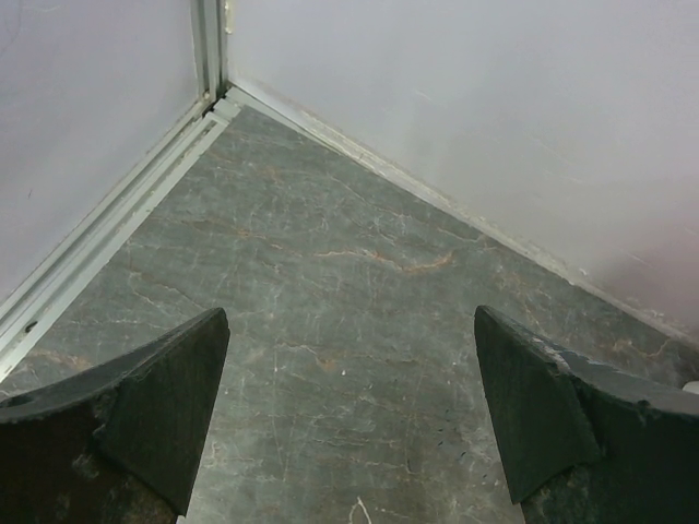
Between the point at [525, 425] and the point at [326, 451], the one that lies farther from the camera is the point at [326, 451].
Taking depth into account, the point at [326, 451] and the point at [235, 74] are 50.6 cm apart.
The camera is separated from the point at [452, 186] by 56.4 cm.
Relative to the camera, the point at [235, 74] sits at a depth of 59.8 cm.
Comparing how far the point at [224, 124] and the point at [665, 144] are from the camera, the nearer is the point at [665, 144].
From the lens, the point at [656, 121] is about 38.7 cm away.
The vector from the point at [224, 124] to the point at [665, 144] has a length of 50.3 cm.
